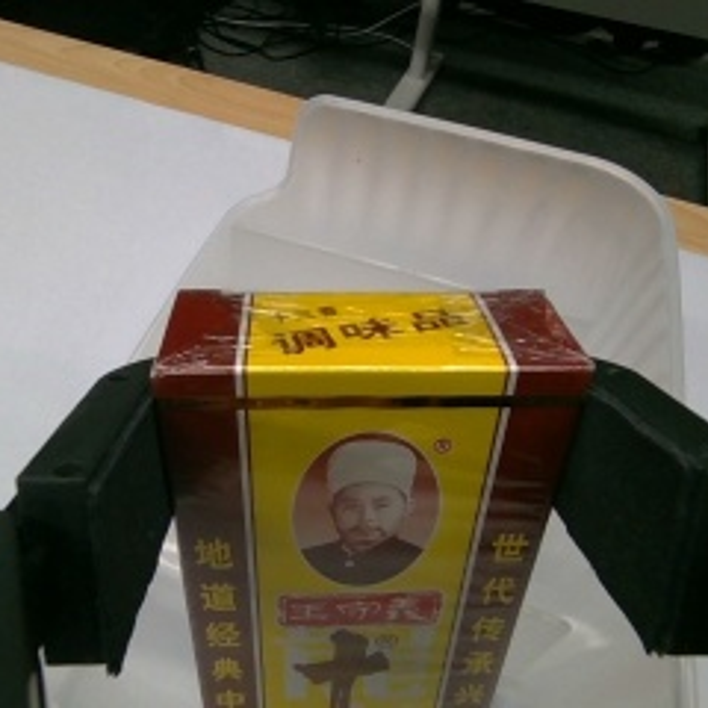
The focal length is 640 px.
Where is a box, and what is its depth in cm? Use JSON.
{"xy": [367, 411], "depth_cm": 8.3}
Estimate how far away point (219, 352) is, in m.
0.084
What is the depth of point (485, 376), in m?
0.080
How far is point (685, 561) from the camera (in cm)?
6.8
